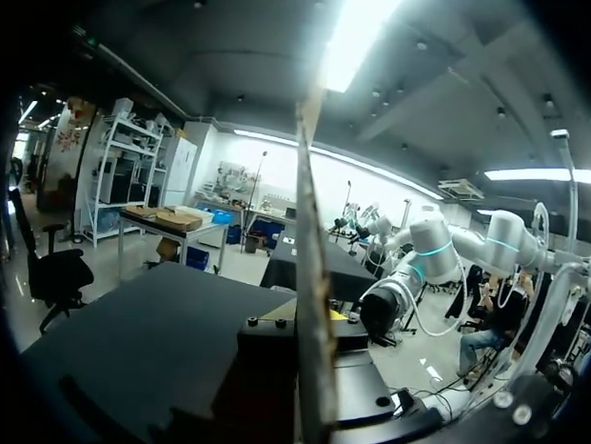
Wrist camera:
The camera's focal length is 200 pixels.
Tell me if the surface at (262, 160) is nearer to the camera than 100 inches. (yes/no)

no

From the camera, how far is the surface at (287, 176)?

4741 millimeters

